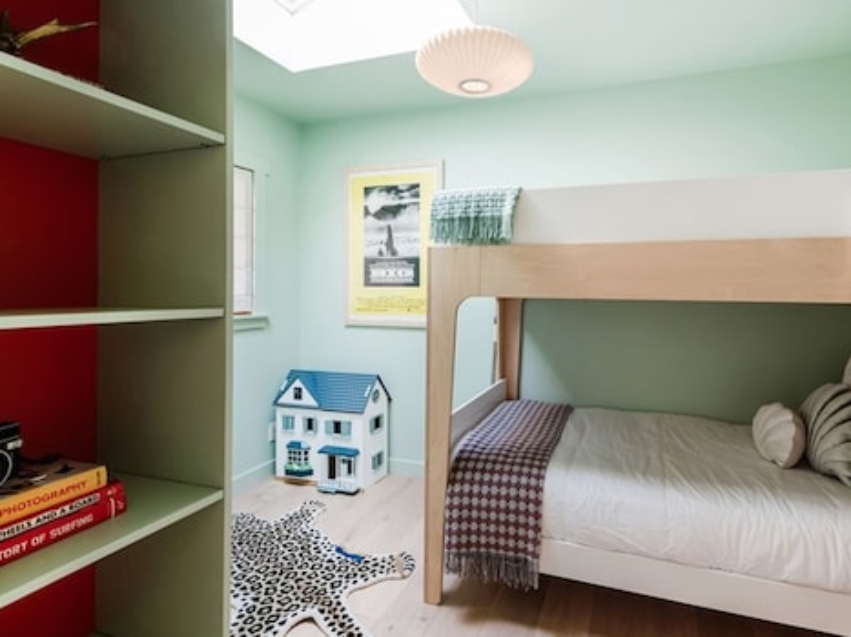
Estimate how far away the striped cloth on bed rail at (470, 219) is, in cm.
171.5
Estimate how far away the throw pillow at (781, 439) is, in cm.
181.4
